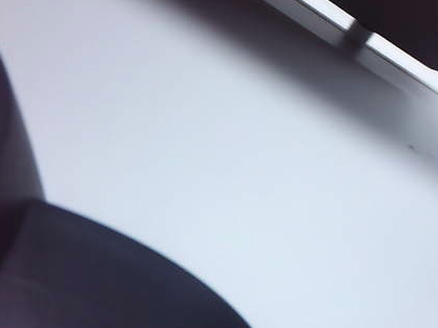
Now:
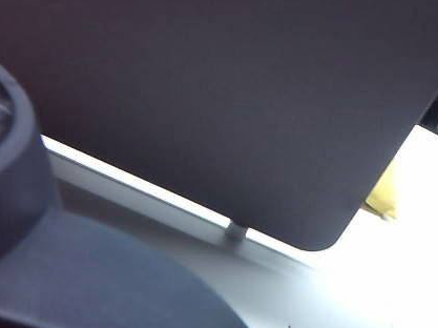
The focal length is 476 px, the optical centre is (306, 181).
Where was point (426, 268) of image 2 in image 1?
out of view
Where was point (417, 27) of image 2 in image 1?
out of view
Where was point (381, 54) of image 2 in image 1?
out of view
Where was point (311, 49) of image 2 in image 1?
out of view
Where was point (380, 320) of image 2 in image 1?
out of view
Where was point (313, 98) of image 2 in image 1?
out of view
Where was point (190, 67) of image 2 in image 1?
out of view
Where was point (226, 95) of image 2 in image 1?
out of view
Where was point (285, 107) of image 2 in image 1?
out of view
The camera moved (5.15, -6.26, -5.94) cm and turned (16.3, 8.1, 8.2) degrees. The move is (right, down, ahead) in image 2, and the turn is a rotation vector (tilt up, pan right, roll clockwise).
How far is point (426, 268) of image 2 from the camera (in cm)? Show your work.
Match in image 1: out of view, so can't triangulate
Depth ≈ 67.6 cm
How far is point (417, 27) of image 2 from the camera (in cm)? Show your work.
Match in image 1: out of view, so can't triangulate
Depth ≈ 40.5 cm
